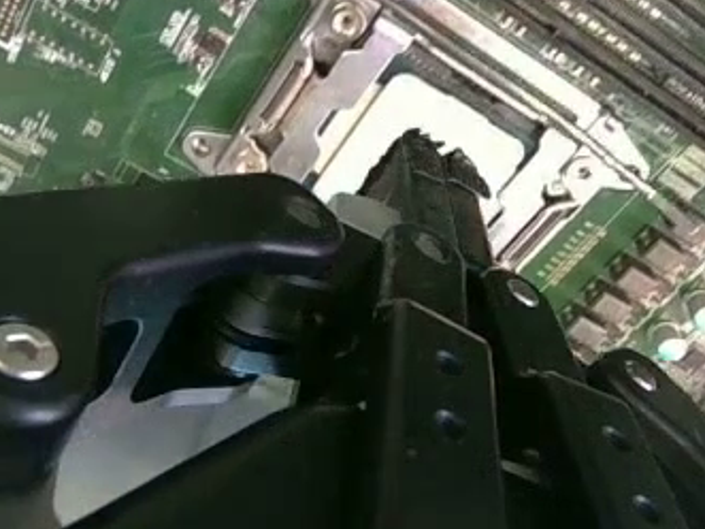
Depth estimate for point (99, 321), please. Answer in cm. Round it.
Around 8 centimetres.
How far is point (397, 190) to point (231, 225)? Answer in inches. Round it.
It's about 2 inches.
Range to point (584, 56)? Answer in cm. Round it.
Somewhere near 19 centimetres.
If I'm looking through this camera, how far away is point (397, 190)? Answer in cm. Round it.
Around 14 centimetres.
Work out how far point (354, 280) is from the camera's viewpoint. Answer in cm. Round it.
That's 12 centimetres.
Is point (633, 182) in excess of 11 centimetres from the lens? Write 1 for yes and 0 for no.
1
